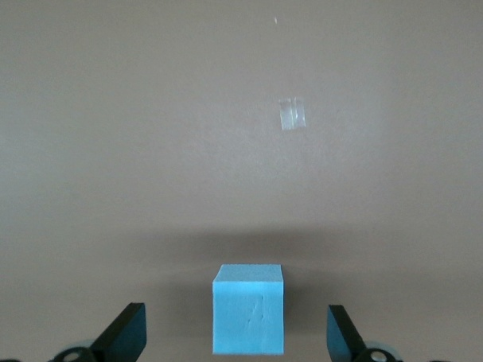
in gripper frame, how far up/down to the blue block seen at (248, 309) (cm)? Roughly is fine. down: 3
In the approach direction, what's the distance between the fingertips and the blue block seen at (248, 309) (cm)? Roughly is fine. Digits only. 7
